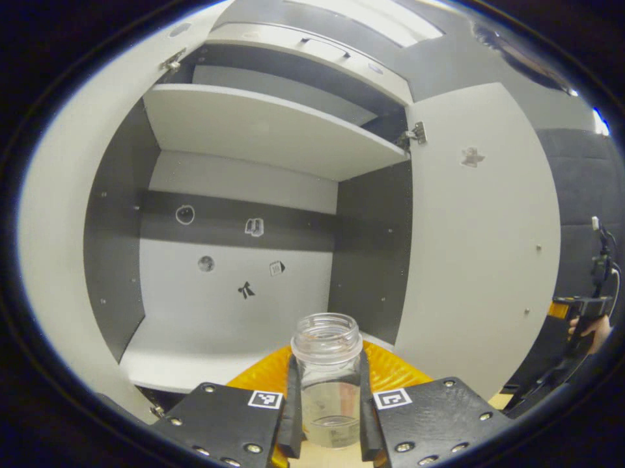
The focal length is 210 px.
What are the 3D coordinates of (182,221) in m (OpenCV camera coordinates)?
(-0.279, -0.032, 0.385)

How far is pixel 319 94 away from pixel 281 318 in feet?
2.155

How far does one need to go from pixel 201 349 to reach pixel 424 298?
0.533 m

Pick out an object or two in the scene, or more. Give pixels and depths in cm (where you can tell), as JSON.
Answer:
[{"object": "bottle", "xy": [327, 383]}, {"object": "cabinet", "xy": [230, 286], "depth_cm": 44.7}]

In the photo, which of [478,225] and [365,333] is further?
[365,333]

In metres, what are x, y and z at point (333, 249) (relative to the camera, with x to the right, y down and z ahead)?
(0.060, 0.051, 0.585)

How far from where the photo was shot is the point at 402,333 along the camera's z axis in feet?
1.090

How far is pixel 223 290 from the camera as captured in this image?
0.438 metres

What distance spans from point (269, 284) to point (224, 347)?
23.6 cm

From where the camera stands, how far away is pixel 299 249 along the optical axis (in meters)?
0.534

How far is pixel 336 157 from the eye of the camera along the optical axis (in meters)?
0.429

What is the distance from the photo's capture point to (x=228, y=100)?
22.6 centimetres

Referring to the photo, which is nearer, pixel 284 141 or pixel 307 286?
pixel 284 141

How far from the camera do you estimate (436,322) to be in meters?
0.275

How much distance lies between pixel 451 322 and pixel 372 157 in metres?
0.397

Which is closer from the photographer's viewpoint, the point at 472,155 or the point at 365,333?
the point at 472,155

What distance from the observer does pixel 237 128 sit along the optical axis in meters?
0.310

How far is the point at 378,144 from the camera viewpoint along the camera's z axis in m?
0.349
